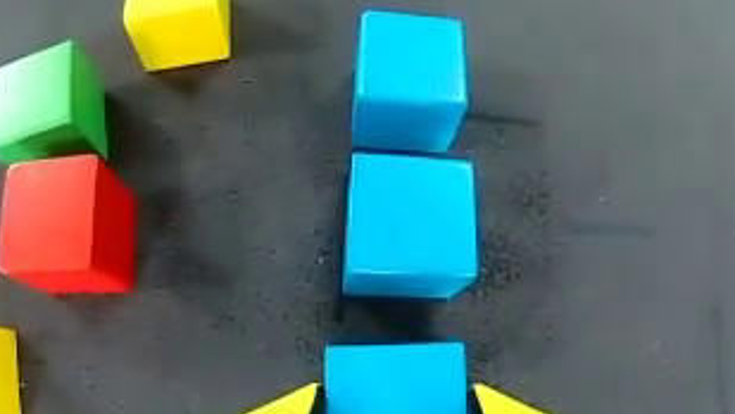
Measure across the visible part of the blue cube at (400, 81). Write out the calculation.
Actual size ≈ 3.0 cm
Opposite edges: (354, 79), (466, 86)
Size in the image = √((466 - 354)² + (86 - 79)²) = 112 px
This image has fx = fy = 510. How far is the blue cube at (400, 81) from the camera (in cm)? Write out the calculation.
Distance = focal length × actual size / size in the image = 510 × 3.0 / 112 = 13.7 cm
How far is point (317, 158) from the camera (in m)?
0.15
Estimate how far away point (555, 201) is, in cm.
15.5
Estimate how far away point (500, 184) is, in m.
0.15
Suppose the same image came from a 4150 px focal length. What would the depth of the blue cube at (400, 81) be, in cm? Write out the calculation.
Distance = focal length × actual size / size in the image = 4150 × 3.0 / 112 = 111.2 cm
